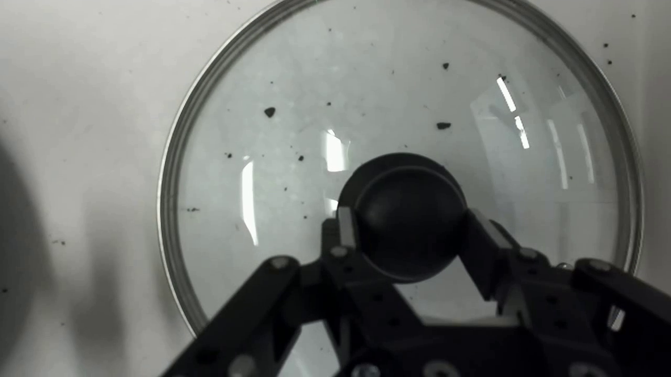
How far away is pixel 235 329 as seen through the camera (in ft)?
0.296

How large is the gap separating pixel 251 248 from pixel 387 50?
0.129m

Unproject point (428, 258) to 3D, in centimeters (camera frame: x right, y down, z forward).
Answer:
(3.7, 2.8, 15.7)

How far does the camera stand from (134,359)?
0.217 meters

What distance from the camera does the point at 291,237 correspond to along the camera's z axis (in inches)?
8.20

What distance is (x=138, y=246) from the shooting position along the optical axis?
0.214 meters

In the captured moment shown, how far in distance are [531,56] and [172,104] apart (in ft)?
0.628

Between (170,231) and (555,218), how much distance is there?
0.205 m

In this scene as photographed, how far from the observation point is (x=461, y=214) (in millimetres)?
159

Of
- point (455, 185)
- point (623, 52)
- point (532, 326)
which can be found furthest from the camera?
point (623, 52)

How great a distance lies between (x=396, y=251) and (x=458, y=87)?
3.90 inches

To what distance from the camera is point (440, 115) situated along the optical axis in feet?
0.663

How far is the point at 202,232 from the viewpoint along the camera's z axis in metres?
0.210

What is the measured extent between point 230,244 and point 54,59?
0.456 feet

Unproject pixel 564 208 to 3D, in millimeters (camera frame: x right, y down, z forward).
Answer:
(119, 10, 202)

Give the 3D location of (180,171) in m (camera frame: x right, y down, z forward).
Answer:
(-0.085, -0.010, 0.209)

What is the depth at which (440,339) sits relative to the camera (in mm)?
81

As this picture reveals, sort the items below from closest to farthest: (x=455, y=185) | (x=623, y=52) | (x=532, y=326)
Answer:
(x=532, y=326), (x=455, y=185), (x=623, y=52)

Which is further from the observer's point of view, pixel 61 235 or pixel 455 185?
pixel 61 235

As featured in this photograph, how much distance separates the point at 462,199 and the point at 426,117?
0.195ft

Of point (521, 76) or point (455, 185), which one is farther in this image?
point (521, 76)

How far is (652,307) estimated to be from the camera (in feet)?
0.332

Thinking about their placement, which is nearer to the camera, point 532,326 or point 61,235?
point 532,326
